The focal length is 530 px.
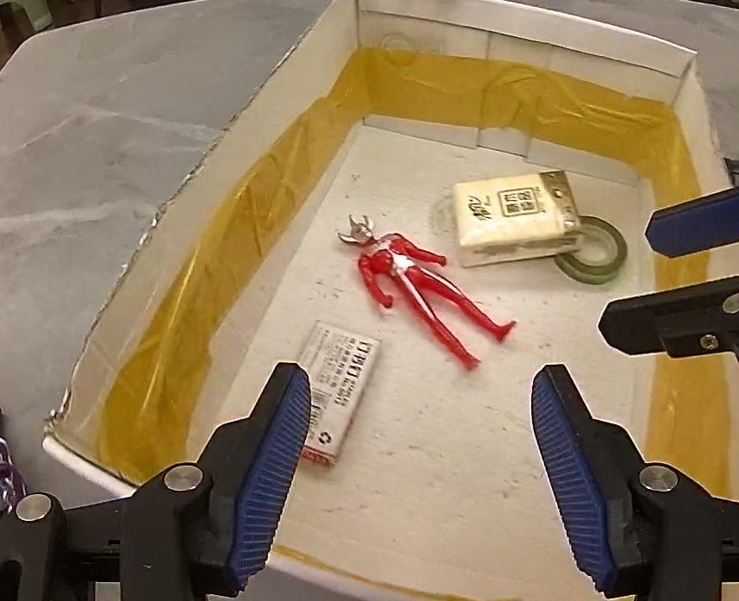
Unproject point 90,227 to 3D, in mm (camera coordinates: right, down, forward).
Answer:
(-210, -49, 357)

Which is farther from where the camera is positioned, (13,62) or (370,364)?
(13,62)

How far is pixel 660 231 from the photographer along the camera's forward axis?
16.9cm

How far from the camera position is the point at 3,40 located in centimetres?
149.5

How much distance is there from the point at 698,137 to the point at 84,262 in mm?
401

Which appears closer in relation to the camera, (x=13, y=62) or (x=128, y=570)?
(x=128, y=570)

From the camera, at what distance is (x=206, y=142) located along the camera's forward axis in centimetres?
39.8

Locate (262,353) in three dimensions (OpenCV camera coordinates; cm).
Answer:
(-6.1, 3.1, 29.6)

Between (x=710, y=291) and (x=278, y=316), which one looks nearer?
(x=710, y=291)

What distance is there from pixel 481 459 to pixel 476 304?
93 millimetres

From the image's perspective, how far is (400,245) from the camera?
1.033 ft

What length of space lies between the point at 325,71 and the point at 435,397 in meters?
0.198

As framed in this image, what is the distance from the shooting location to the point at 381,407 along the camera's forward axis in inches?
10.90

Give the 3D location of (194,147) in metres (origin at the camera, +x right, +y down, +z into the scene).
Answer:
(-0.142, -0.119, 0.396)

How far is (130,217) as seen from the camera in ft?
1.180

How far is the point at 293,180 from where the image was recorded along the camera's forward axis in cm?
29.7

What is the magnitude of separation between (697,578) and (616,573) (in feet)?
0.041

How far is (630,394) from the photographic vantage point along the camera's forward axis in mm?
270

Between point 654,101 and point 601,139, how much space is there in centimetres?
4.9

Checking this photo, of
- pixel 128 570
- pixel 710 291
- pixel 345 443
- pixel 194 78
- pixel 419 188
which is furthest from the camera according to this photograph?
pixel 194 78

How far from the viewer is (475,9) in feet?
0.919

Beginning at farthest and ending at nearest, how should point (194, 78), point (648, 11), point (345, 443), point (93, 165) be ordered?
point (648, 11)
point (194, 78)
point (93, 165)
point (345, 443)

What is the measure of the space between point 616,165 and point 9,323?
0.448 meters
